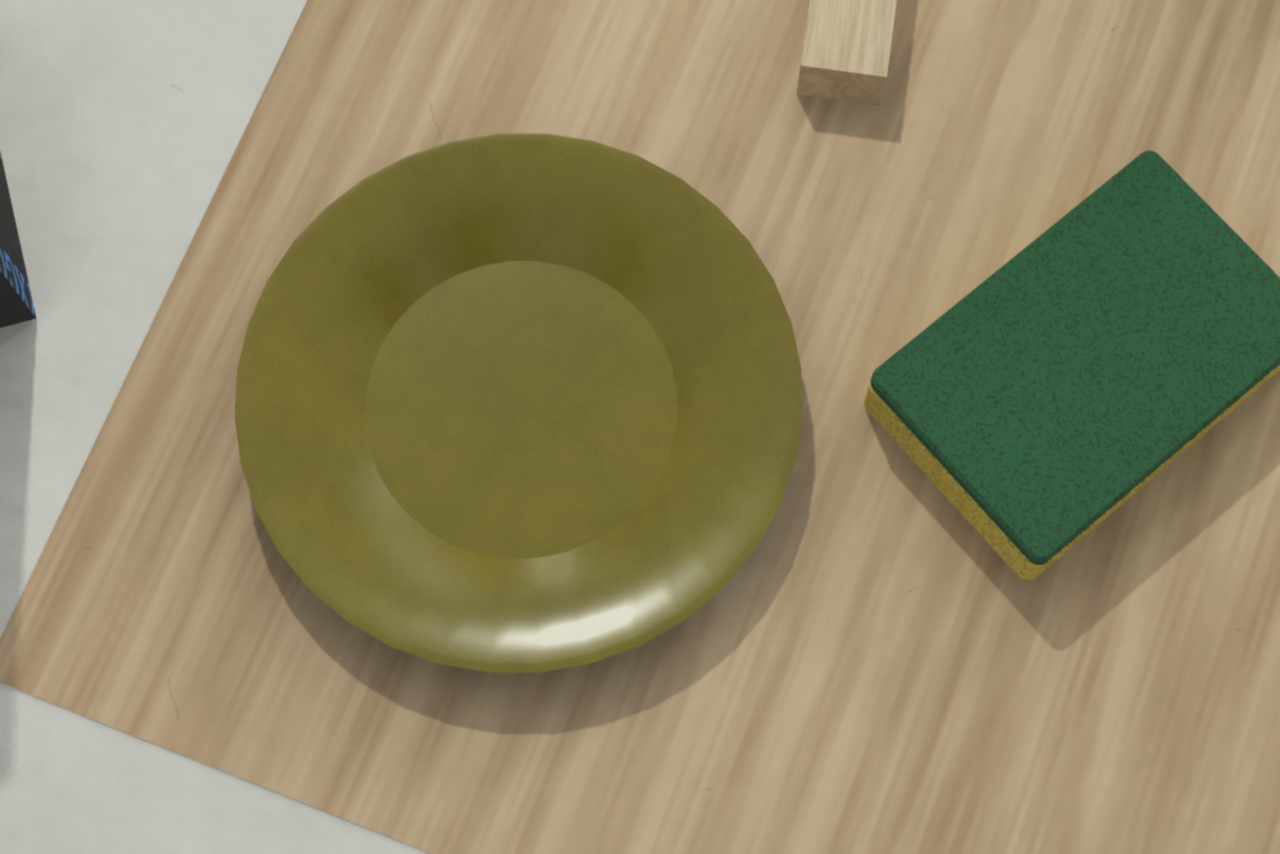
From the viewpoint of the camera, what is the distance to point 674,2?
675 mm

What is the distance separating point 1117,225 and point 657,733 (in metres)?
0.191

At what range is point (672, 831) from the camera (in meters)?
0.601

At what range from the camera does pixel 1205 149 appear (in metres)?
0.661

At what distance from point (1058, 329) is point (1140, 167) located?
0.180 feet

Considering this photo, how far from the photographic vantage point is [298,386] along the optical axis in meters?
0.626

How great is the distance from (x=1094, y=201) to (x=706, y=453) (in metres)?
0.130

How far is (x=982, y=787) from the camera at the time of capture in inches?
23.82

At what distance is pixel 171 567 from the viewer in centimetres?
62.3

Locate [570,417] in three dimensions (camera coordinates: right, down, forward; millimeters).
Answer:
(-20, -3, 632)

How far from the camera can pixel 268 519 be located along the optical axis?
61.0 centimetres

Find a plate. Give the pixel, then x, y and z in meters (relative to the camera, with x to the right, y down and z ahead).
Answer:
[518,402], at (-0.034, -0.007, 0.633)

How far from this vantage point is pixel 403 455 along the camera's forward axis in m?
0.628

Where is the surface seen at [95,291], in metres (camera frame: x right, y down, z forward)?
(-0.157, -0.039, 0.648)

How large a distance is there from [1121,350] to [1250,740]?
0.112 meters
